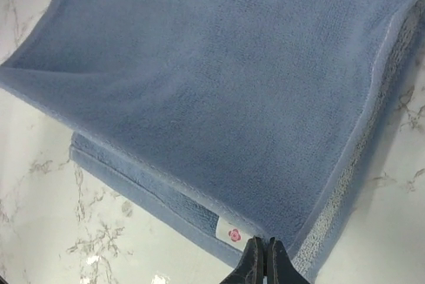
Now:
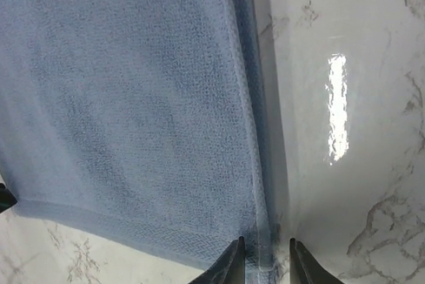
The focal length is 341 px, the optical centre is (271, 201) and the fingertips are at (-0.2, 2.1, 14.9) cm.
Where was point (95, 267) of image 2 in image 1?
[114, 251]
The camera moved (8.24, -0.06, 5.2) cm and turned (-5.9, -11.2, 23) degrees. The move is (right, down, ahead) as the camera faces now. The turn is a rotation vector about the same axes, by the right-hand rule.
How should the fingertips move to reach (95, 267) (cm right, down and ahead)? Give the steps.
Match in image 1: (114, 251)
Lens distortion: small
Without the rotation = (114, 251) rotated by (5.9, 11.2, -23) degrees = (212, 255)
Shift in x = 212 - 95 = 117 px
Pixels from centre = 212 - 271 = -59 px
Depth = (focal length · move right - pixels from centre · move ahead) / shift = (341 · 8.24 - (-59) · 5.2) / 117 = (2809.84 - (-306.8)) / 117 = 3116.64 / 117 = 26.6 cm
Right of the camera = (x - centre x) · depth / focal length = (95 - 271) · 26.6 / 341 = -13.7 cm
Down from the camera = (y - centre y) · depth / focal length = (267 - 201) · 26.6 / 341 = 5.1 cm
From the fingertips = (right, down, depth) - fingertips = (-13.7, 5.1, 26.6) - (-0.2, 2.1, 14.9) = (-13.5, 3.0, 11.7) cm
Would the fingertips close on that exact spot? no
